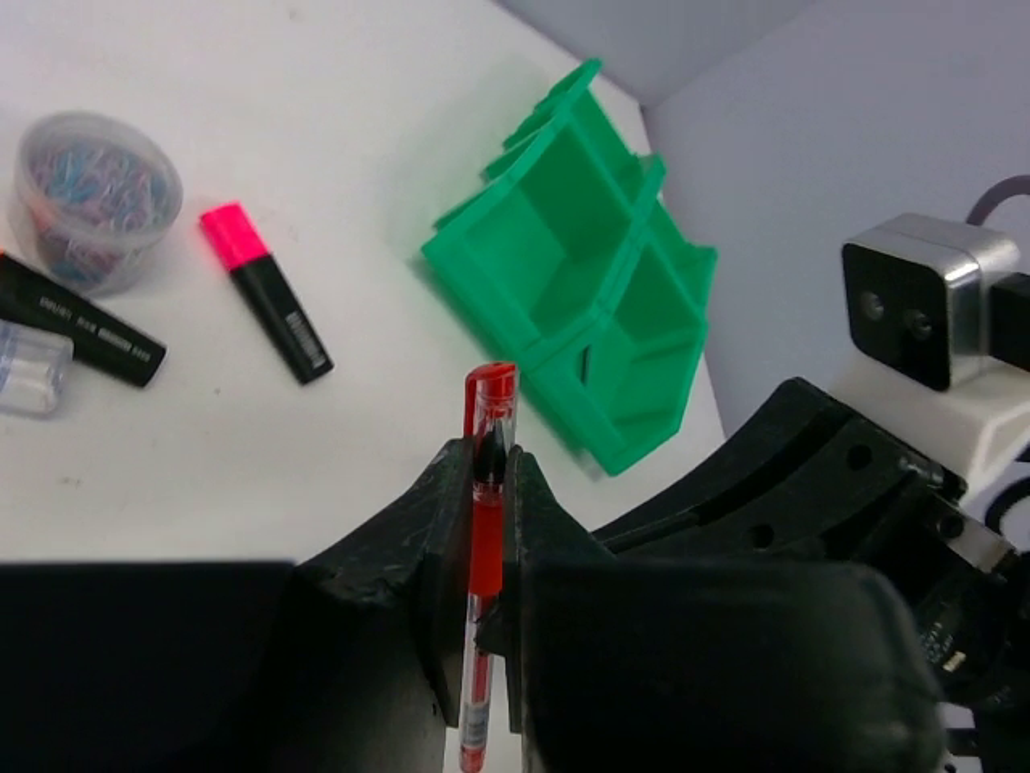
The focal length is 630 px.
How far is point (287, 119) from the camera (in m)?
0.399
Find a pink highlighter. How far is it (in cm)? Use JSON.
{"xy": [248, 261], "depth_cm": 33.5}
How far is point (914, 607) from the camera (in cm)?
16.2
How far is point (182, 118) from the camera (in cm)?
34.5
